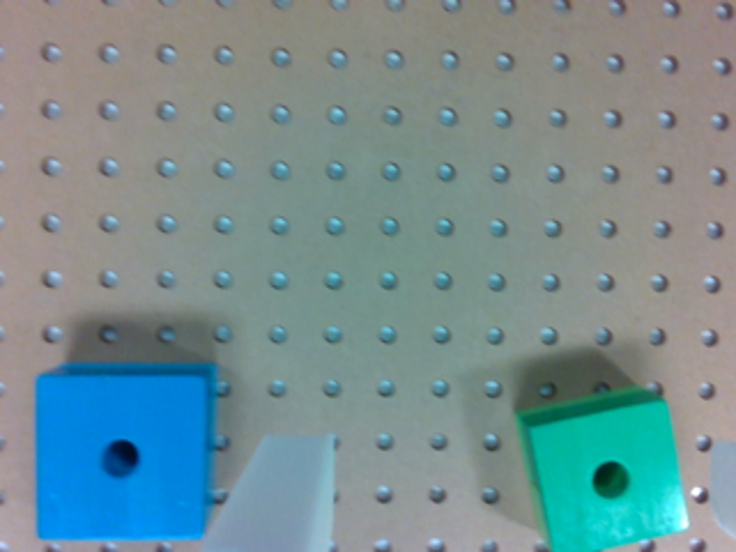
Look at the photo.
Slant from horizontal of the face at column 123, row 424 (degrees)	1 degree
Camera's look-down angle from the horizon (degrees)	86 degrees
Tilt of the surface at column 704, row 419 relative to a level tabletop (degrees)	0 degrees
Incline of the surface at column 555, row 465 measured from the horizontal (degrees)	1 degree
